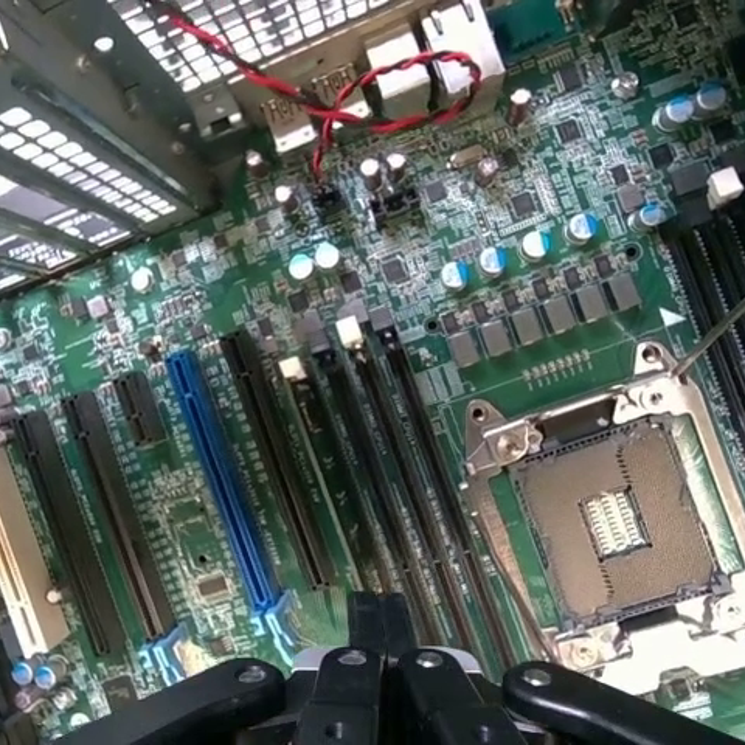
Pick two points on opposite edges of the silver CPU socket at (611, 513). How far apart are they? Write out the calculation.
True size ≈ 8.7 cm
Edge pixels: (570, 403), (671, 672)
Size in the image = √((671 - 570)² + (672 - 403)²) = 287 px
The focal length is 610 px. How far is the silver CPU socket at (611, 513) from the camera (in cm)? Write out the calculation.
Depth = focal length · true size / size in the image = 610 · 8.7 / 287 = 18.5 cm
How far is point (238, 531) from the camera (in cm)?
20.5
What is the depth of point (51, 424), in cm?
22.3
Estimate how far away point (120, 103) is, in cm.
15.1
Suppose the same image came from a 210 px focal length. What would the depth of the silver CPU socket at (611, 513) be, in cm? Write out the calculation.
Depth = focal length · true size / size in the image = 210 · 8.7 / 287 = 6.4 cm
